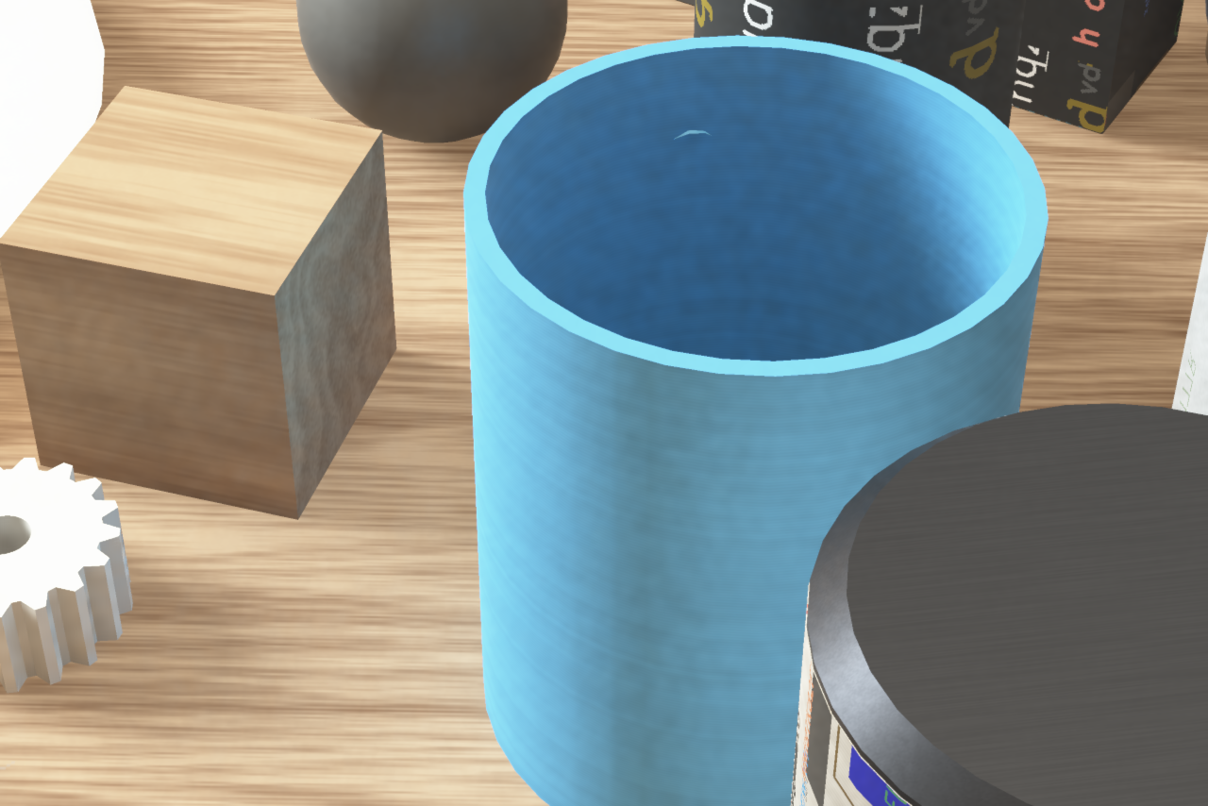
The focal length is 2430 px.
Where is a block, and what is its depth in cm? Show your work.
Location: (204, 298)
Edges: (163, 491), (231, 103)
Size in the image = sqrt((231 - 163)^2 + (491 - 103)^2) = 394 px
Physical size: about 7.1 cm
Depth = focal length * physical size / size in the image = 2430 * 7.1 / 394 = 43.8 cm
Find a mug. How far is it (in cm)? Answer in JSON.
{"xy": [703, 461], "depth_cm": 31.9}
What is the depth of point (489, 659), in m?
0.384
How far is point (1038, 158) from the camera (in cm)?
51.8
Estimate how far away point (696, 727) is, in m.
0.352
